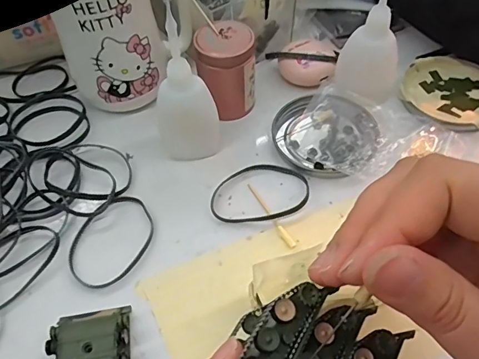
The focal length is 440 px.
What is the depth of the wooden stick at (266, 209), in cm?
30.5
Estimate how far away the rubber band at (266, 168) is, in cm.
31.6
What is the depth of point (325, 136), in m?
0.34
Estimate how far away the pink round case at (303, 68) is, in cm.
37.7
